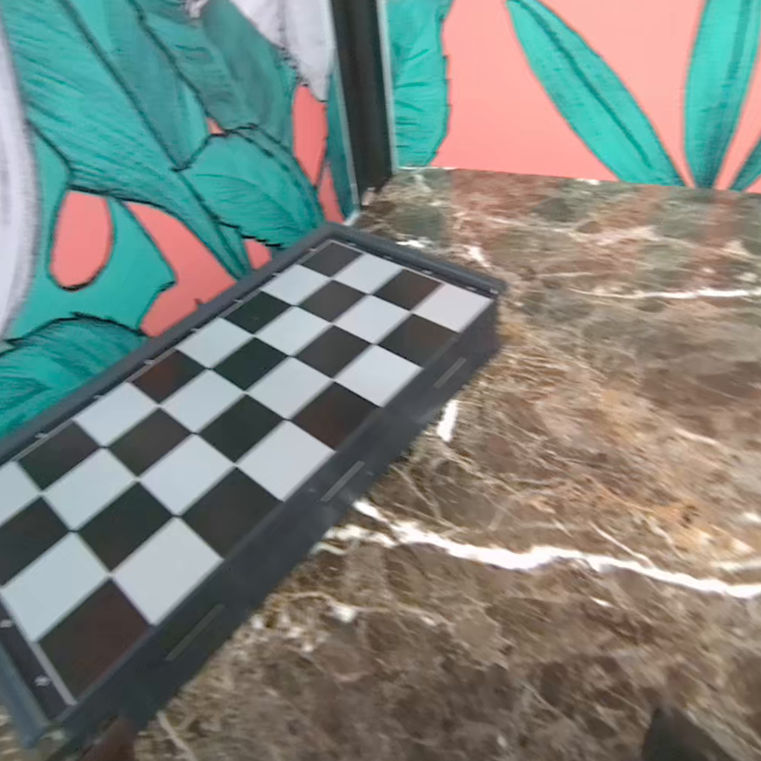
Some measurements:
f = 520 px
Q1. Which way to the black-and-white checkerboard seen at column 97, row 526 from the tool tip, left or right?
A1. left

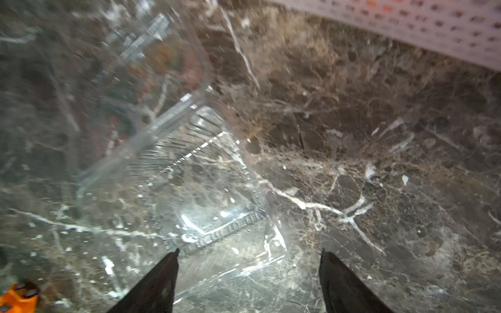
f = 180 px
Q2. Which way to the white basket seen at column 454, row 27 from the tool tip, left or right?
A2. right

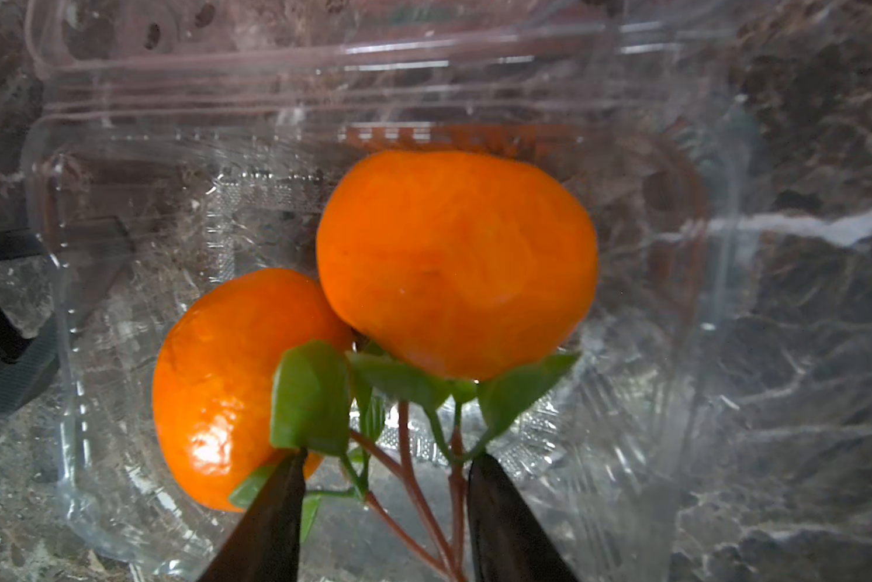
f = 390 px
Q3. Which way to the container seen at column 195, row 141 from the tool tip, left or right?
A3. left

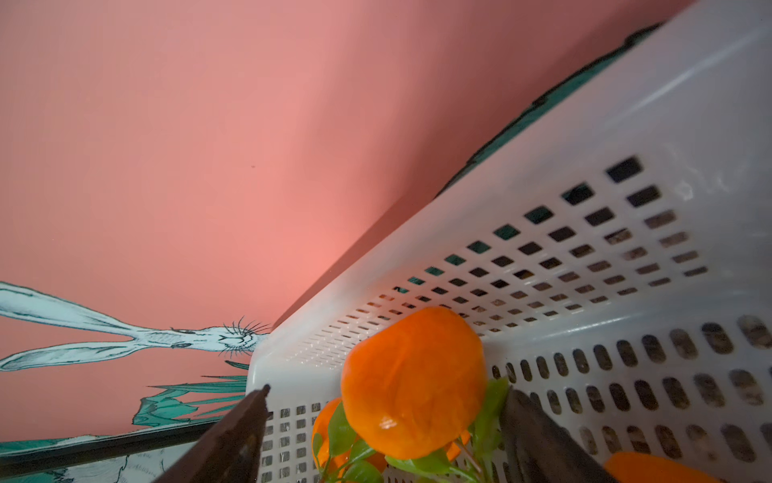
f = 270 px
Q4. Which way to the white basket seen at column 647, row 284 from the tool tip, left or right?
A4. right

